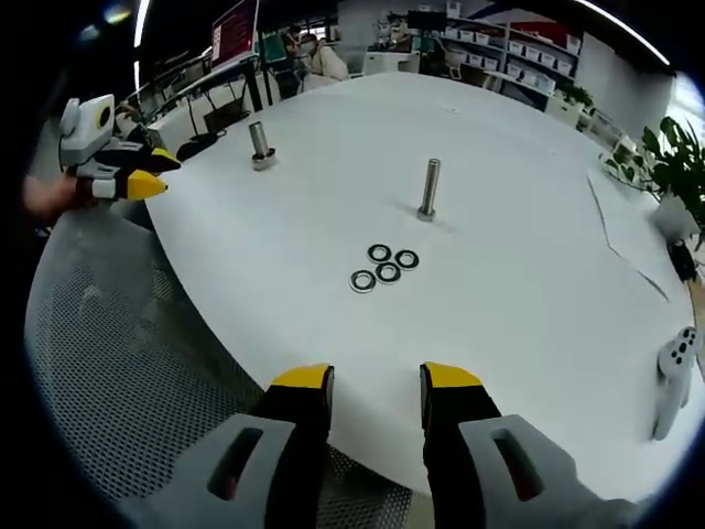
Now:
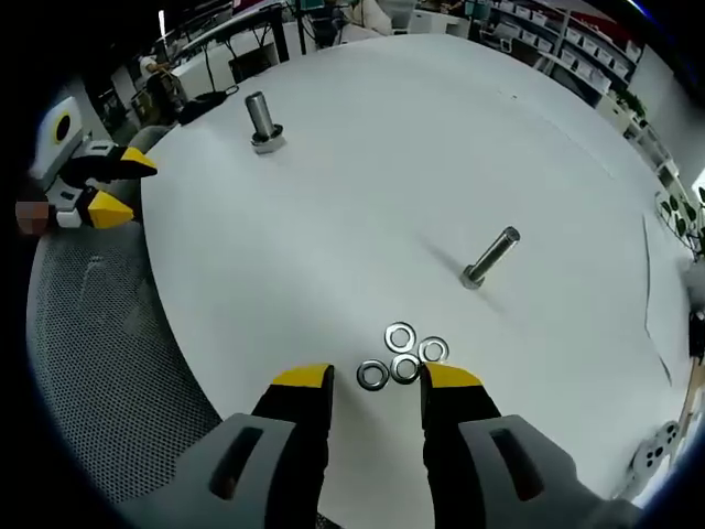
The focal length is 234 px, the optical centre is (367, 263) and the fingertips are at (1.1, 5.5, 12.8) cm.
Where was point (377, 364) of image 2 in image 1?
[365, 272]
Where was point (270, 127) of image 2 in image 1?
[266, 149]
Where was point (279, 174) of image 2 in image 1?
[275, 182]
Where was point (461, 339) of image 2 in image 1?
[425, 251]
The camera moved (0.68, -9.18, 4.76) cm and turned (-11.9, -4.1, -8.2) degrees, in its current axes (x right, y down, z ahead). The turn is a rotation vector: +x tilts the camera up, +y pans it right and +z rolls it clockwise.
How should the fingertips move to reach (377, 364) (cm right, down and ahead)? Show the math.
In image 1: (365, 272)
Lens distortion: small
With the camera's turn undone = (365, 272) rotated by (11.9, 4.1, 8.2) degrees = (384, 224)
Shift in y = 224 − 364 = -140 px
Pixels from centre = 224 − 263 = -39 px
Depth = (focal length × move down − pixels from centre × move ahead) ÷ shift = (234 × (-9.18) − (-39) × 4.76) ÷ (-140) = (-2148.12 − (-185.64)) ÷ (-140) = -1962.48 ÷ (-140) = 14.0 cm
Right of the camera ≈ 0.7 cm
Down from the camera ≈ 6.5 cm
From the fingertips = (right, down, depth) − fingertips = (0.7, 6.5, 14.0) − (1.1, 5.5, 12.8) = (-0.4, 1.0, 1.2) cm
Is that point where the fingertips would close? maybe
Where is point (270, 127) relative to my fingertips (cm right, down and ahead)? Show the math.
In image 1: (266, 149)
Lens distortion: too large to triangulate
Estimated depth ≈ 19.8 cm
Right of the camera ≈ -10.1 cm
Down from the camera ≈ -14.3 cm
From the fingertips = (right, down, depth) − fingertips = (-10.1, -14.3, 19.8) − (1.1, 5.5, 12.8) = (-11.2, -19.8, 7.0) cm
Is that point where the fingertips would close? no
